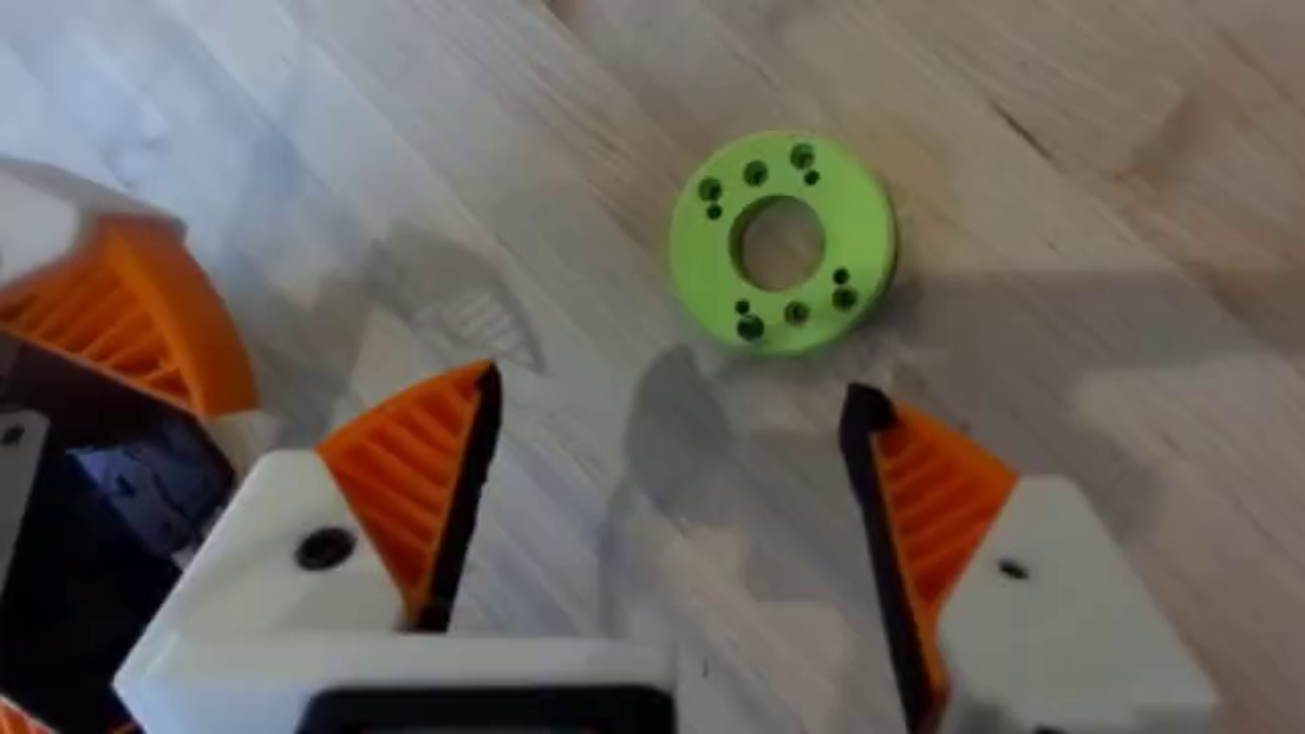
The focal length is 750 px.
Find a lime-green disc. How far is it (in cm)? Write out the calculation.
Pixel: (771, 166)
Opposite edges: (671, 243), (894, 243)
Apparent size = 894 - 671 = 223 px
Actual size ≈ 8.7 cm
Depth = focal length × actual size / apparent size = 750 × 8.7 / 223 = 29.3 cm
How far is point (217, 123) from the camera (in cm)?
39.1
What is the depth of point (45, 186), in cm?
18.5
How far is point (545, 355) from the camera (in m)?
0.346
